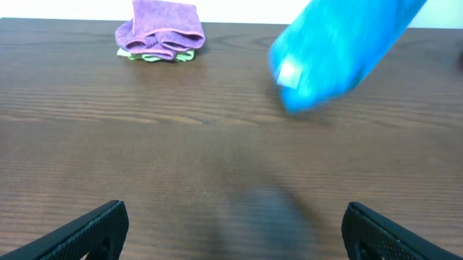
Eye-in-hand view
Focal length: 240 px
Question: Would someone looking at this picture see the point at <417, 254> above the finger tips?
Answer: No.

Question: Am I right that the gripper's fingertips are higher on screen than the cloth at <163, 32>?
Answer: No.

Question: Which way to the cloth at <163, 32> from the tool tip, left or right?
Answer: Should be left.

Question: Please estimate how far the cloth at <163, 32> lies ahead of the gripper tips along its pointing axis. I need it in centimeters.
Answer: It's 35.5 centimeters.

